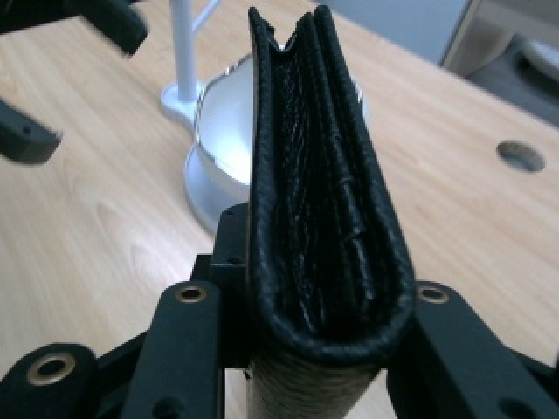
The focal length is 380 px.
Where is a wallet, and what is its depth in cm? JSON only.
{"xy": [360, 267], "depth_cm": 6.6}
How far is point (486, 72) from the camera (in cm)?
165.2
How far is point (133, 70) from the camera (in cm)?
46.5
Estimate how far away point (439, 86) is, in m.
0.483
